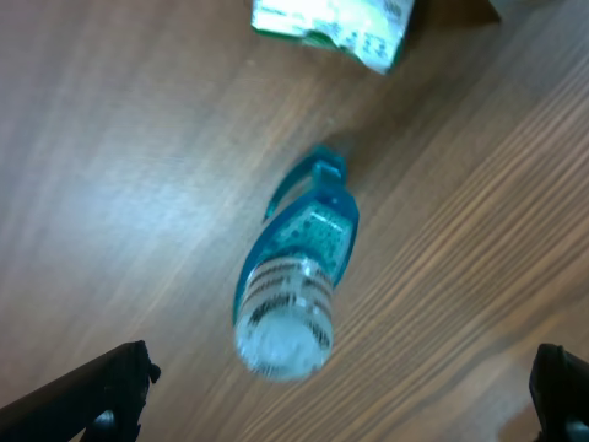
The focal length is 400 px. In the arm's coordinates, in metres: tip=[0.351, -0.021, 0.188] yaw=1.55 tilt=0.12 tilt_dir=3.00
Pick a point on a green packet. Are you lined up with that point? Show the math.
Green packet: pixel (356, 26)
Spot straight below the gripper: (337, 251)
Error right in the picture ≈ 0.010 m
Error up in the picture ≈ 0.094 m
Picture right, in the arm's axes = (cos(yaw), sin(yaw)) = (cos(1.55), sin(1.55)) = (0.021, 1.000)
Picture up, in the arm's axes = (-sin(yaw), cos(yaw)) = (-1.000, 0.021)
Move = error right × picture right + error up × picture up = 0.010 × (0.021, 1.000) + 0.094 × (-1.000, 0.021) = (-0.094, 0.012) m
Target = tip + move = (0.351, -0.021) + (-0.094, 0.012) = (0.257, -0.009) m
Distance to move = √((-0.094)² + 0.012²) = 0.095 m
Lined up (within 0.02 m)? 0.095 ≥ 0.02, so no
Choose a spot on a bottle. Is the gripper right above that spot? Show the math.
Bottle: pixel (296, 263)
Spot straight below the gripper: (337, 251)
Error right in the picture ≈ -0.015 m
Error up in the picture ≈ 0.003 m
Picture right, in the arm's axes = (cos(yaw), sin(yaw)) = (cos(1.55), sin(1.55)) = (0.021, 1.000)
Picture up, in the arm's axes = (-sin(yaw), cos(yaw)) = (-1.000, 0.021)
Move = error right × picture right + error up × picture up = -0.015 × (0.021, 1.000) + 0.003 × (-1.000, 0.021) = (-0.003, -0.015) m
Target = tip + move = (0.351, -0.021) + (-0.003, -0.015) = (0.348, -0.036) m
Distance to move = √((-0.003)² + (-0.015)²) = 0.015 m
Lined up (within 0.02 m)? 0.015 < 0.02, so yes
